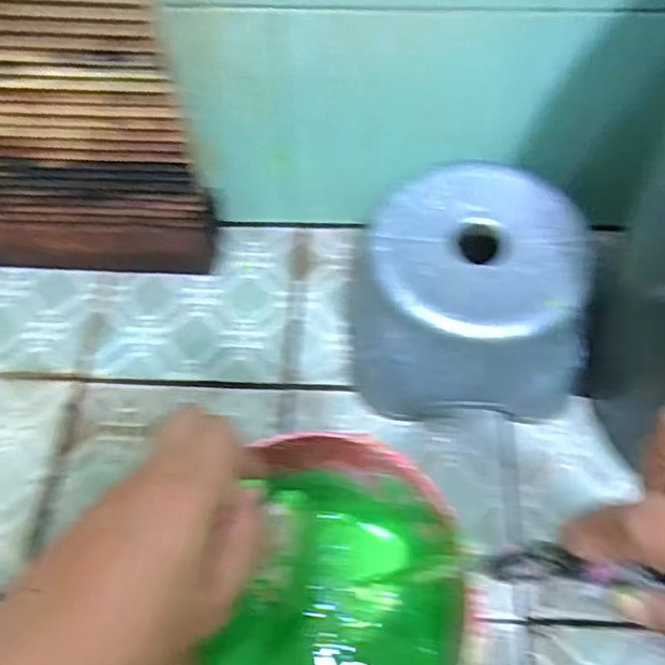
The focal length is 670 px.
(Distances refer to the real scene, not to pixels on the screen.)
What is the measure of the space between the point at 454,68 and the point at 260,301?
29.2 centimetres

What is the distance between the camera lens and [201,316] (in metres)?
0.688

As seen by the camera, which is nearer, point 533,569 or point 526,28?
point 533,569

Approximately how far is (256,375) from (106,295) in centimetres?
19.4

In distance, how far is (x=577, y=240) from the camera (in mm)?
552

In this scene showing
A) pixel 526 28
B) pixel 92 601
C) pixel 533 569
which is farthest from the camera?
pixel 526 28

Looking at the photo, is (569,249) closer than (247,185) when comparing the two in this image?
Yes

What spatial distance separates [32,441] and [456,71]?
0.509 m

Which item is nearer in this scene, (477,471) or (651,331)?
(651,331)

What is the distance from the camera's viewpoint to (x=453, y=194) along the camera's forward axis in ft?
1.976

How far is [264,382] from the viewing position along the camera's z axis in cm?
64.3

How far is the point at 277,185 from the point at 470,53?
230 mm

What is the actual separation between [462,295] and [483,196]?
0.355 ft

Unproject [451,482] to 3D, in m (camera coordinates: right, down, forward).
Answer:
(0.109, 0.138, 0.614)

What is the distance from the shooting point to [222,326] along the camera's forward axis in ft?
2.233

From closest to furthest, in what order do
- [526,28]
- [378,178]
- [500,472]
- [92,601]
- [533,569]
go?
1. [92,601]
2. [533,569]
3. [526,28]
4. [500,472]
5. [378,178]

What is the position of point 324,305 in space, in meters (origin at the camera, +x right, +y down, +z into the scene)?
(-0.008, -0.028, 0.695)

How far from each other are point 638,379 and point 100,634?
1.581 ft

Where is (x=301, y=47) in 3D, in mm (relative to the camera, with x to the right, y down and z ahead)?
(-26, -243, 569)

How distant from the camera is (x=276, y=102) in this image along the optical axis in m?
0.613

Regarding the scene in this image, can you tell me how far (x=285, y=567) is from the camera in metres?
0.402

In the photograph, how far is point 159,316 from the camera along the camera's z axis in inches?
27.26

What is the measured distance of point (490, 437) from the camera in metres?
0.607
